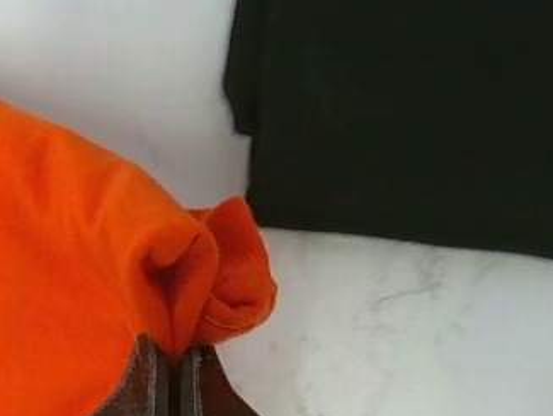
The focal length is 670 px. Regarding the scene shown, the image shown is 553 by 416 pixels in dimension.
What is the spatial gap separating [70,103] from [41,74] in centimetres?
1.6

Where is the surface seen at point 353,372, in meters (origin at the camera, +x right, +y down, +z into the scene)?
(0.030, 0.066, 0.268)

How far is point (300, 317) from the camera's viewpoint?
10.46 inches

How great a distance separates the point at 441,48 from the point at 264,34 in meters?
0.070

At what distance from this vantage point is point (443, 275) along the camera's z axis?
0.280m

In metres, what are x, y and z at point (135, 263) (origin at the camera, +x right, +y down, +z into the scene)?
(-0.029, 0.011, 0.135)

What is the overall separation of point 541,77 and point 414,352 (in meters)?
0.119

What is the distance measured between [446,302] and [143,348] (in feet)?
0.581

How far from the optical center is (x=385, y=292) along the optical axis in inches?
10.80

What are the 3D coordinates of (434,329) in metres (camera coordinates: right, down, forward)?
(0.063, 0.050, 0.277)

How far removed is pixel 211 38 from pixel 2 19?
0.082 m

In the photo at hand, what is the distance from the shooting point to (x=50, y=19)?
0.843 feet

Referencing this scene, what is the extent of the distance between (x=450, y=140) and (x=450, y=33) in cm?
4.2

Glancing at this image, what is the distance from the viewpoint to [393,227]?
264mm

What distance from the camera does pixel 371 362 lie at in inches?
10.63

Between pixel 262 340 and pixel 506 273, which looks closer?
pixel 262 340

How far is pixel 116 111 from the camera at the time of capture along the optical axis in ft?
0.849

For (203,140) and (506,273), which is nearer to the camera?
(203,140)

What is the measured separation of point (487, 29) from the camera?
0.278 metres

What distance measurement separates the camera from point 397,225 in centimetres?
26.4
